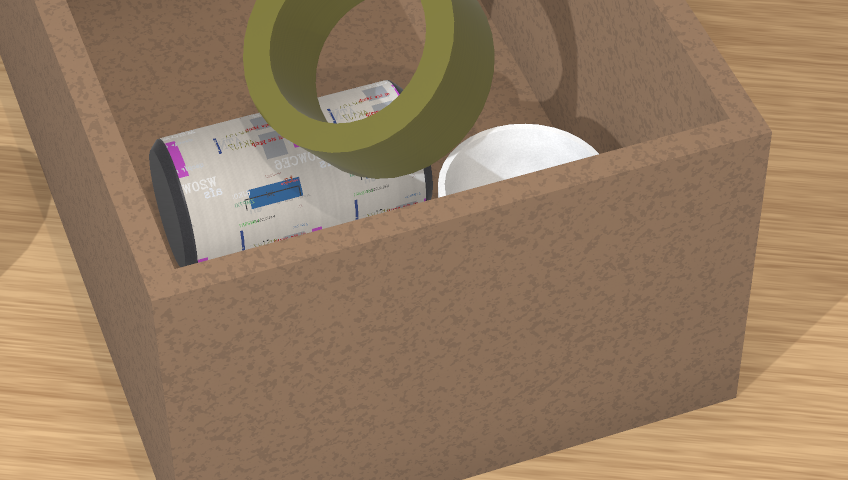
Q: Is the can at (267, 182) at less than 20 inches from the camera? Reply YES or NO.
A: NO.
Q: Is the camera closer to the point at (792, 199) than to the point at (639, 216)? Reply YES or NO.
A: NO.
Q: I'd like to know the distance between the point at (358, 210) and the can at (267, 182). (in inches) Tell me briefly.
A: About 1.9 inches, straight-line.
